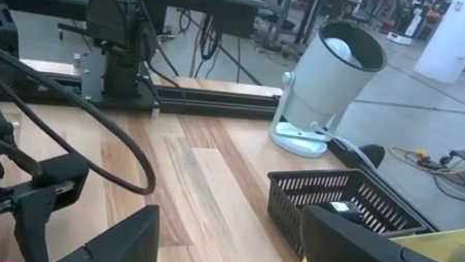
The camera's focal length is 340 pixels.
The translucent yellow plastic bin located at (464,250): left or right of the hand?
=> right
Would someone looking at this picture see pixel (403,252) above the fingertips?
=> no
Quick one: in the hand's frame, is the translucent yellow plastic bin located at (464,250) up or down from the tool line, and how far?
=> 6.7 inches down
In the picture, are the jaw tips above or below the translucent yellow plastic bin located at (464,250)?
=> above
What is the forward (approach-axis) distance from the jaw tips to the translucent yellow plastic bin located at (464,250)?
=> 8.7 inches
